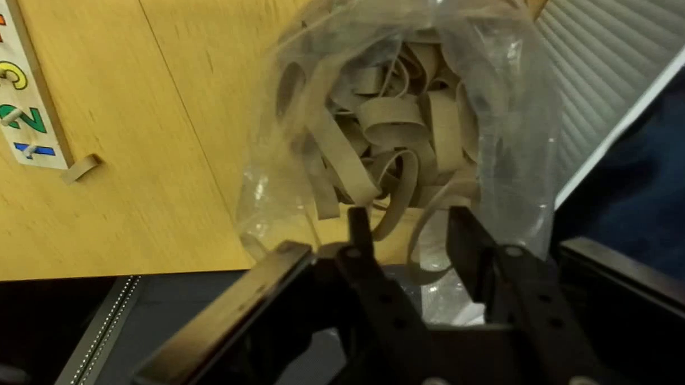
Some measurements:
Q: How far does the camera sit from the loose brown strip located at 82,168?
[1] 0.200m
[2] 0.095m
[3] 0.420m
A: 3
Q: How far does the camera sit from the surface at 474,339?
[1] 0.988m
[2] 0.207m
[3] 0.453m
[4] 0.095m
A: 4
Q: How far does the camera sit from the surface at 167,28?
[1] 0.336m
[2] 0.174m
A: 1
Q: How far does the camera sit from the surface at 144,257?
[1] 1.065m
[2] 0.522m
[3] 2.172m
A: 2
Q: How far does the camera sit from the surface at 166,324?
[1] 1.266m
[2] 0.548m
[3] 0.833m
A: 2
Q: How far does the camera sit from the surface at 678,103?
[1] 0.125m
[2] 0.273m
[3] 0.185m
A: 3
